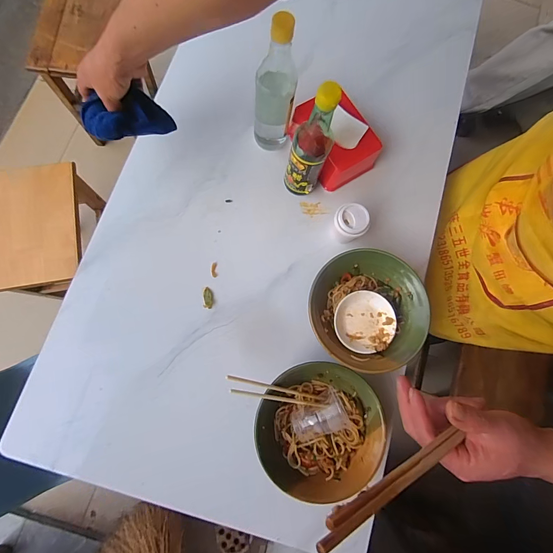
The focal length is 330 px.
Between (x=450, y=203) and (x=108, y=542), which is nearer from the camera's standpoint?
(x=450, y=203)

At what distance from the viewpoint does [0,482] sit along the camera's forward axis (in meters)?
0.721

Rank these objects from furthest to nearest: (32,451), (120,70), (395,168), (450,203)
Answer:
1. (450,203)
2. (395,168)
3. (32,451)
4. (120,70)

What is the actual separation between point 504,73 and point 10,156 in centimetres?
189.2

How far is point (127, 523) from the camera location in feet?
3.322

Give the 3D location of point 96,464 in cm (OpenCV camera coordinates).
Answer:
(-27.8, 29.1, 51.3)

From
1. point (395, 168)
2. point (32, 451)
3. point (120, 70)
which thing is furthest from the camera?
point (395, 168)

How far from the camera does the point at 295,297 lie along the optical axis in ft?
1.930

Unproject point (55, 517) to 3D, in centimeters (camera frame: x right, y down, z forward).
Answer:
(-69.9, 76.1, 105.3)

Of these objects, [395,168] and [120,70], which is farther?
[395,168]

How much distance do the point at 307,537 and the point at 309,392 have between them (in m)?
0.225

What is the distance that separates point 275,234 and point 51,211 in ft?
2.044

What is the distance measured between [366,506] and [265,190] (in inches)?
20.32

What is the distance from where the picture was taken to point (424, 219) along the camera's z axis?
610 mm

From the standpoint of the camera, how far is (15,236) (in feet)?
2.641

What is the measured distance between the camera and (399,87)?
0.710 meters

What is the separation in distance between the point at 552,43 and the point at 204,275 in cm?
125.3

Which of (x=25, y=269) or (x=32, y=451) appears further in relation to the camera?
(x=25, y=269)

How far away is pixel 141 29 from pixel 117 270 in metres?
0.356

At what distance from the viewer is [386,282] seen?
56.6cm

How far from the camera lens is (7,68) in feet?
4.896

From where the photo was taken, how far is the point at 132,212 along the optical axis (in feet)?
1.898

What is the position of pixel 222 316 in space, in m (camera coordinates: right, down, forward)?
(-0.094, 0.069, 0.572)
